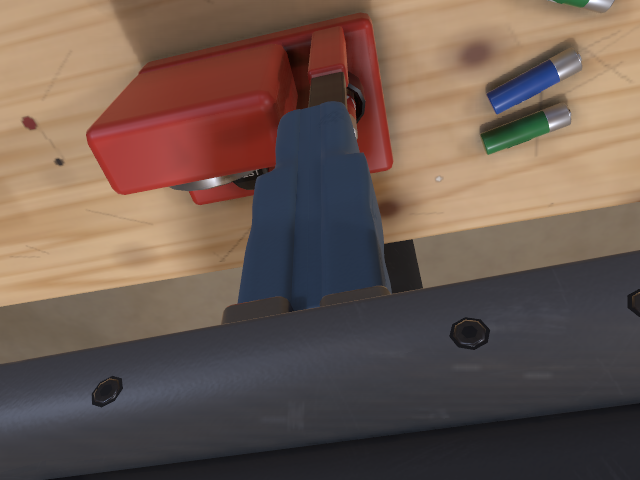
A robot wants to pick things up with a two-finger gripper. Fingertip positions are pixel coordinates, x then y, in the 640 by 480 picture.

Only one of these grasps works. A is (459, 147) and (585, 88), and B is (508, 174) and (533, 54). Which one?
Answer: A

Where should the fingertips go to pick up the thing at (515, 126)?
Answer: [[466, 139], [579, 110]]

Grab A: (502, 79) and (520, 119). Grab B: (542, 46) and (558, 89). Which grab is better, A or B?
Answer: B

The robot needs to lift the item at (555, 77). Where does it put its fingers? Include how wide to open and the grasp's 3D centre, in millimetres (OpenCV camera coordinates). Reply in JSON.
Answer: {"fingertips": [[472, 108], [594, 53]], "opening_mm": 68, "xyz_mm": [120, -90, 286]}

